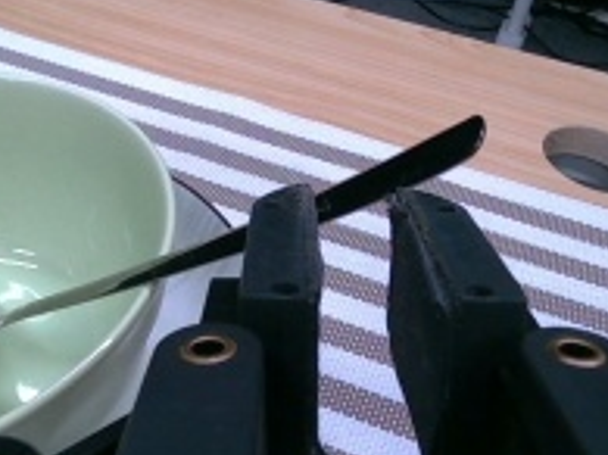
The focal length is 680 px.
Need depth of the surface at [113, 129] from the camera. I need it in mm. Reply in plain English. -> Relative to the camera, the surface at [113, 129] sits at a depth of 177 millimetres.
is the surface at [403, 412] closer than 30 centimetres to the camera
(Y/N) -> Y
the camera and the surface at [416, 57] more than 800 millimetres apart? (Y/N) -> N
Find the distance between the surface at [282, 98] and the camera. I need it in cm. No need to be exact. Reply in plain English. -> The distance from the camera to the surface at [282, 98] is 32 centimetres.
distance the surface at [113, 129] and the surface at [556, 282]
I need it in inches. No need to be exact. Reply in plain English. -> The surface at [113, 129] and the surface at [556, 282] are 7 inches apart.
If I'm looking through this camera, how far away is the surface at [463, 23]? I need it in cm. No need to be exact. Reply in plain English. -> The z-distance from the camera to the surface at [463, 23] is 177 centimetres.
